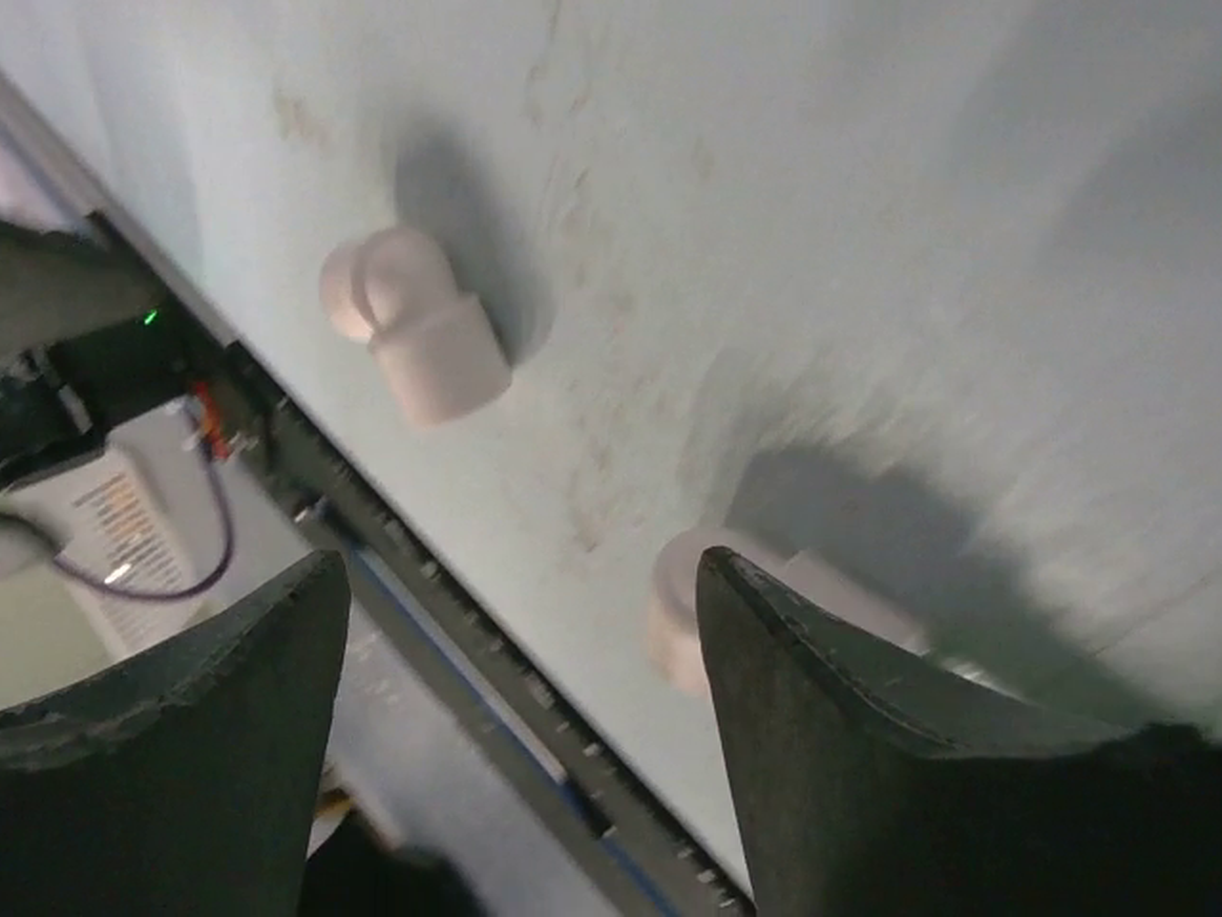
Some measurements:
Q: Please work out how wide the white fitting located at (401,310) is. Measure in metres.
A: 0.03 m
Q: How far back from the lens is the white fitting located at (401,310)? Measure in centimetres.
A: 25 cm
